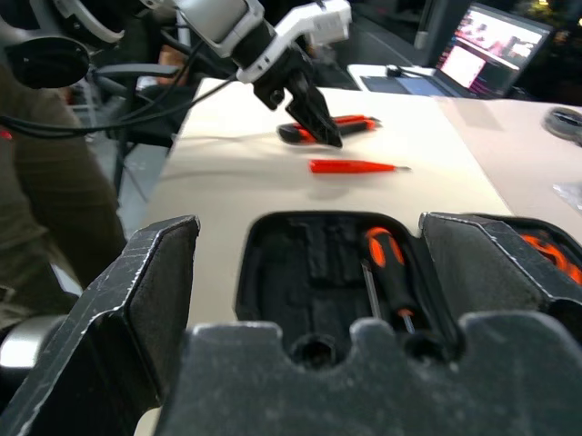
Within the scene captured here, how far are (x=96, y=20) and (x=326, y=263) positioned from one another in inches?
10.84

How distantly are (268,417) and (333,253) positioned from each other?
10.07 inches

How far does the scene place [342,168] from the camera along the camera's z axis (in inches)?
16.19

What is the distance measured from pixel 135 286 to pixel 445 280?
7.2 cm

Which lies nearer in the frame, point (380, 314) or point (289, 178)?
point (380, 314)

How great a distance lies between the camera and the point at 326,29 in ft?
1.135

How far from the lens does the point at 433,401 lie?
0.042 metres

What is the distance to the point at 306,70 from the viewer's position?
0.361 meters

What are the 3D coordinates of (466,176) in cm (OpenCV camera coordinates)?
(21.6, -4.5, 43.1)

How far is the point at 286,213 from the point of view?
307 mm

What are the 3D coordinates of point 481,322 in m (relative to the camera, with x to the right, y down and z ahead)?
(0.028, 0.016, 0.052)

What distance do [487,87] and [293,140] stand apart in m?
0.647

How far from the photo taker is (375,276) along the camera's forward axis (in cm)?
27.8

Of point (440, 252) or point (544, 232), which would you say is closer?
point (440, 252)

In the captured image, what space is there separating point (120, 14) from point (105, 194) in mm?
549

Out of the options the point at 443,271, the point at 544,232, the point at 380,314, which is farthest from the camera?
the point at 544,232

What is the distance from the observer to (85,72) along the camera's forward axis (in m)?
0.310

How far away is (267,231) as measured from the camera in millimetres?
302

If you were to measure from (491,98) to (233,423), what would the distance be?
0.982m

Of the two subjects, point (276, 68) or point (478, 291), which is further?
point (276, 68)

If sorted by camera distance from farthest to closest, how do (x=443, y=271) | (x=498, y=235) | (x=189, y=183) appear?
(x=189, y=183) > (x=443, y=271) > (x=498, y=235)

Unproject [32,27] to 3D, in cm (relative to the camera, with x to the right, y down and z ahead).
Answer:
(-19.4, -14.2, 27.3)

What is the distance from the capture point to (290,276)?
27.7cm
